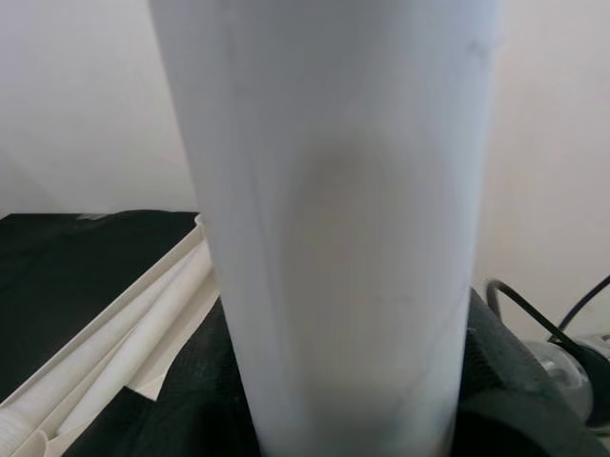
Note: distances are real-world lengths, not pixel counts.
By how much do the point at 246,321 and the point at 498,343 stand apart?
0.044 metres

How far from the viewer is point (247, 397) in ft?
0.218

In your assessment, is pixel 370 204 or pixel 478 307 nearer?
pixel 370 204

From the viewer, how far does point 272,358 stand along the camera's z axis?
62 millimetres

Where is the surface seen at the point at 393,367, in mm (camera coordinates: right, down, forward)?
(13, 21, 60)

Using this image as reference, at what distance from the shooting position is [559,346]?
0.909 ft

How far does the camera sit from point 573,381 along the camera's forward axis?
25.2cm

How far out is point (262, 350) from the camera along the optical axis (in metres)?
0.062

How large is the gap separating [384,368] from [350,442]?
14 millimetres

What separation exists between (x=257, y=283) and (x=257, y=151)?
0.020 meters

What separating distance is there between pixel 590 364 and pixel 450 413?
10.16 inches

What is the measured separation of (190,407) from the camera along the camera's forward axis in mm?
61

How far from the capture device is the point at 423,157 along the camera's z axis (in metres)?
0.049

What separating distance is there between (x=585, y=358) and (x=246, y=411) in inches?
11.08

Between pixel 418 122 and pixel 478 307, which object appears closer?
pixel 418 122

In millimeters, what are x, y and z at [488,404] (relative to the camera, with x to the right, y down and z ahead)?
(28, 28, 61)

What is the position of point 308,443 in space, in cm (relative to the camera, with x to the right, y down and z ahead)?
(0.0, 3.5, 6.3)

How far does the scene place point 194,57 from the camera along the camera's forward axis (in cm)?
4.8

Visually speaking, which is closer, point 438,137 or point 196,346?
point 438,137

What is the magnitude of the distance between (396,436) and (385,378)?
0.44 inches

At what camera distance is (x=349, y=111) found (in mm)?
45
